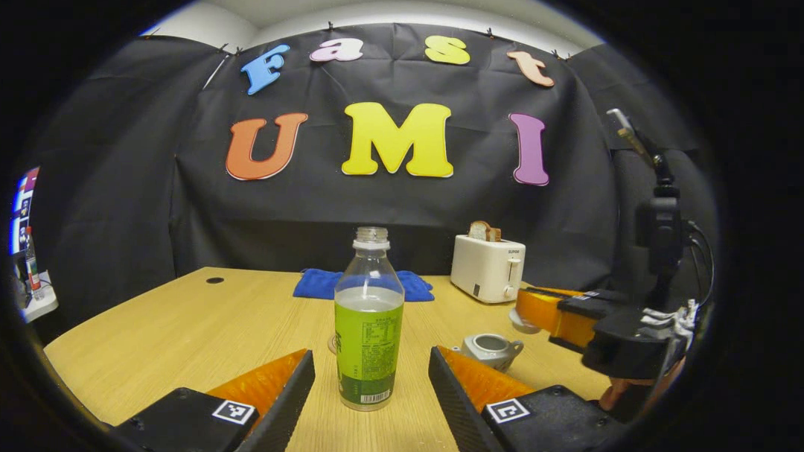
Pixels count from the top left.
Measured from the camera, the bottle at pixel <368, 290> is 0.172 m away.
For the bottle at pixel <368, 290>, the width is 0.052 m.
